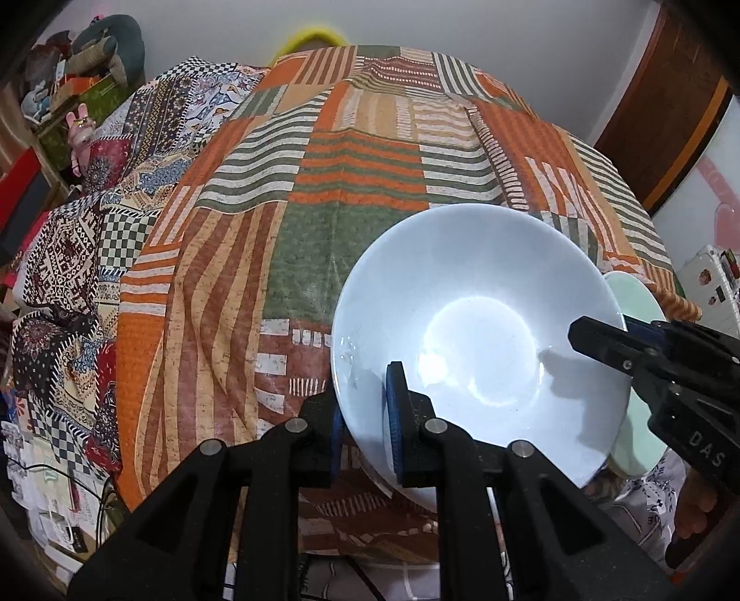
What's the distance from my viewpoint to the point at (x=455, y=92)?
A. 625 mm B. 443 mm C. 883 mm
B
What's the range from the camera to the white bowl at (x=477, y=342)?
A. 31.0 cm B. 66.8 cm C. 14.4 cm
C
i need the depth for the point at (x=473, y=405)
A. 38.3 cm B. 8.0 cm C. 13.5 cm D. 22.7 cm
C
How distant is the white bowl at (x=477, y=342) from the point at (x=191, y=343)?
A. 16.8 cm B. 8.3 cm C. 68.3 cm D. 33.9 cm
A
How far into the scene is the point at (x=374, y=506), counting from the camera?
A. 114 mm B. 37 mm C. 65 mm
A
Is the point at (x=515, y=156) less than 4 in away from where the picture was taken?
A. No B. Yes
A
